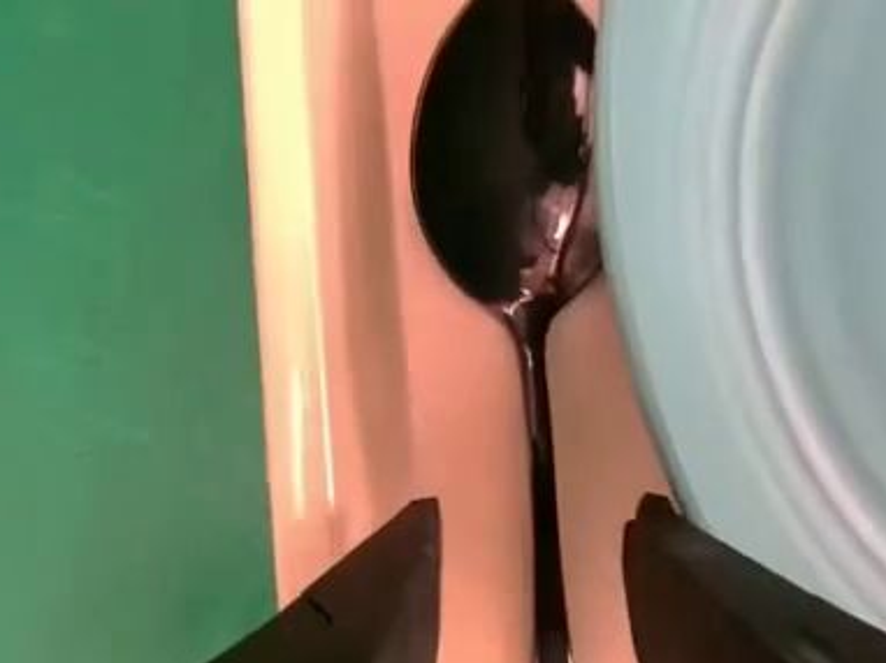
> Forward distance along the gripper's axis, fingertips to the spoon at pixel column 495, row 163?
Approximately 3.6 centimeters.
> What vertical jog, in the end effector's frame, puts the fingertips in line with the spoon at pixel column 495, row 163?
Up: 5.0 centimeters.
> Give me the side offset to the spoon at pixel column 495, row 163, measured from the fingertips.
Left: 0.8 centimeters.
